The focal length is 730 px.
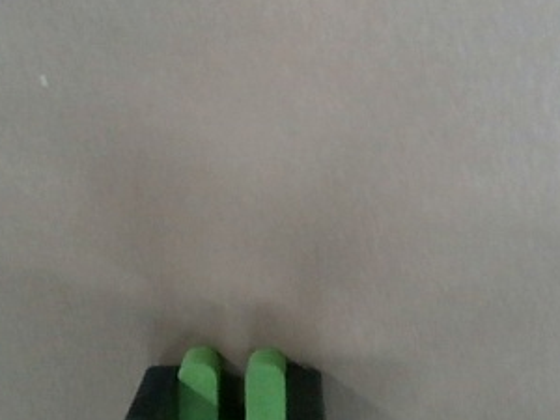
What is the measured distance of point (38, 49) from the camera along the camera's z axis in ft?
0.476

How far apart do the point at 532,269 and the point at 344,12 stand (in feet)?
0.216

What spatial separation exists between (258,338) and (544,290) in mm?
61

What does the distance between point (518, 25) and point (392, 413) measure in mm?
86

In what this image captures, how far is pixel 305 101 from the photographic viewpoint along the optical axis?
14.5 cm

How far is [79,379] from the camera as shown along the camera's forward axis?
161 mm

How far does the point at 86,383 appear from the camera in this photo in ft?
0.528

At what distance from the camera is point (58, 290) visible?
156mm

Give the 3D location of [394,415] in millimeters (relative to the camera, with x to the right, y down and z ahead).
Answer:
(25, 44, 160)

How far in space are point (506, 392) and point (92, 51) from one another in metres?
0.113

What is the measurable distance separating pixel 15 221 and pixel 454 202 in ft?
0.302

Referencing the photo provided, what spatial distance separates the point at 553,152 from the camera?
146 millimetres

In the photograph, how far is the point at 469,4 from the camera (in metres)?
0.140

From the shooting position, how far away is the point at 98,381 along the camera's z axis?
0.161 m

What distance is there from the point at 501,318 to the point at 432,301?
0.015 metres

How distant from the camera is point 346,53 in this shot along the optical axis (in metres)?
0.143

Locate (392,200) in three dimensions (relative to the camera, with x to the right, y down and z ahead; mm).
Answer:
(23, -2, 149)

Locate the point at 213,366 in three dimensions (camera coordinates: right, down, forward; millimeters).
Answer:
(-14, 32, 152)
